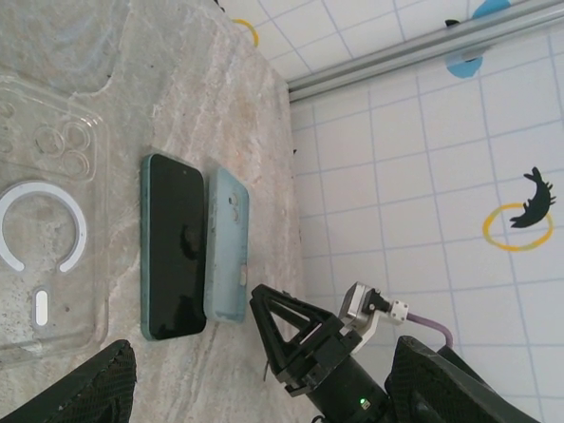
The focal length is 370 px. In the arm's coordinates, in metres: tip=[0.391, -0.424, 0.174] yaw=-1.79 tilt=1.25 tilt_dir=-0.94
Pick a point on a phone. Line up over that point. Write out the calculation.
Phone: pixel (175, 247)
Spot straight below the gripper: left of the picture
Gap right in the picture ~ 0.140 m
Gap up in the picture ~ 0.083 m
Picture right, in the arm's axes = (cos(yaw), sin(yaw)) = (cos(-1.79), sin(-1.79)) = (-0.217, -0.976)
Picture up, in the arm's axes = (-sin(yaw), cos(yaw)) = (0.976, -0.217)
Move = gap right * picture right + gap up * picture up = 0.140 * (-0.217, -0.976) + 0.083 * (0.976, -0.217) = (0.051, -0.155) m
Goal = tip + move = (0.391, -0.424) + (0.051, -0.155) = (0.442, -0.579) m
Distance to move = sqrt(0.051**2 + (-0.155)**2) = 0.163 m
Already lined up (within 0.02 m)? 0.163 >= 0.02, so no
